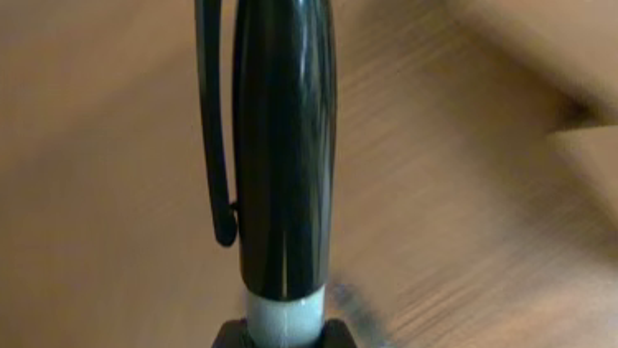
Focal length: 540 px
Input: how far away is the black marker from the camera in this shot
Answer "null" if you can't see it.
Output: about 6.8 cm
